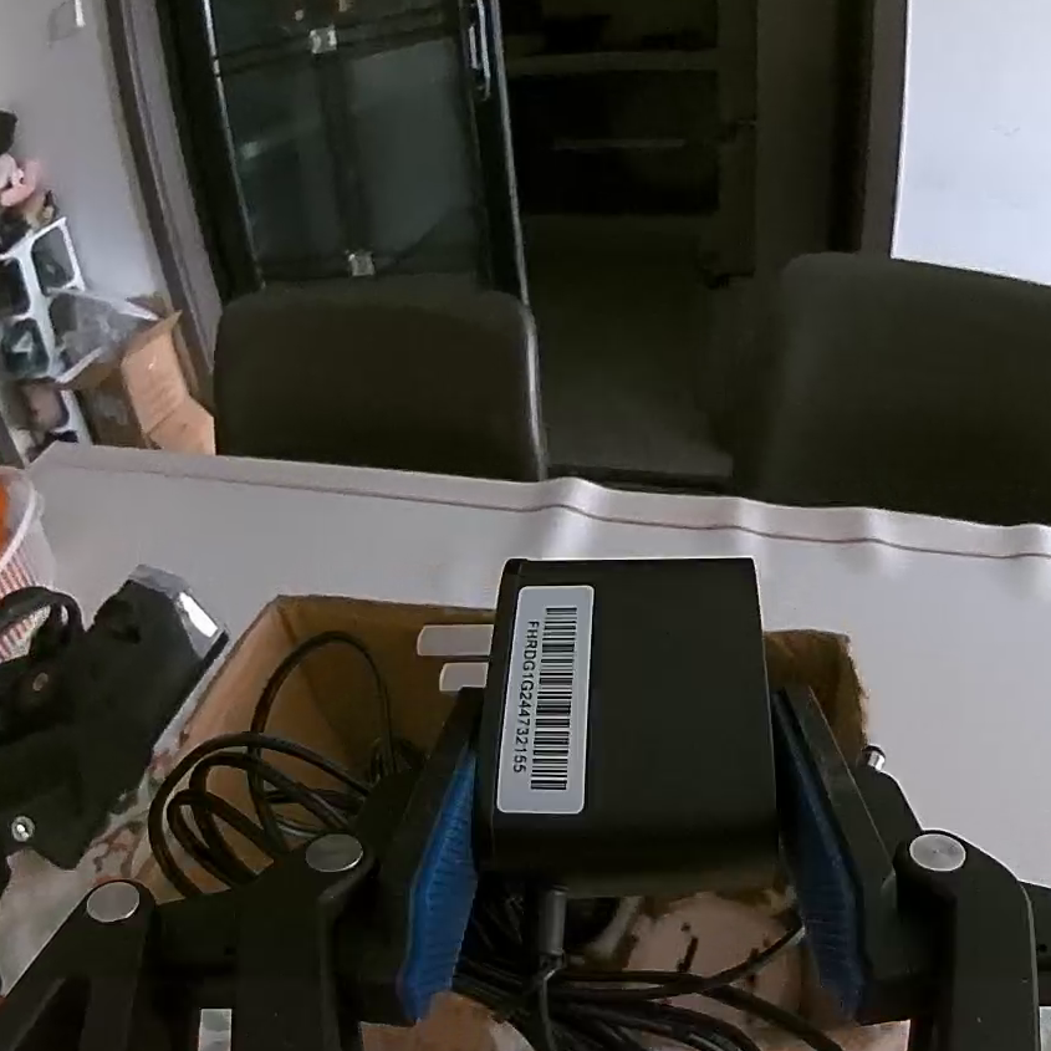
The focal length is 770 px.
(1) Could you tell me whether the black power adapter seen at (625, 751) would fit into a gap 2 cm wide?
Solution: No.
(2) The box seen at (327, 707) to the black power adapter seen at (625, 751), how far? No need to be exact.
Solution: 27 cm.
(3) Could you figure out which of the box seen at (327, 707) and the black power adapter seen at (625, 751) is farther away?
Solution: The box.
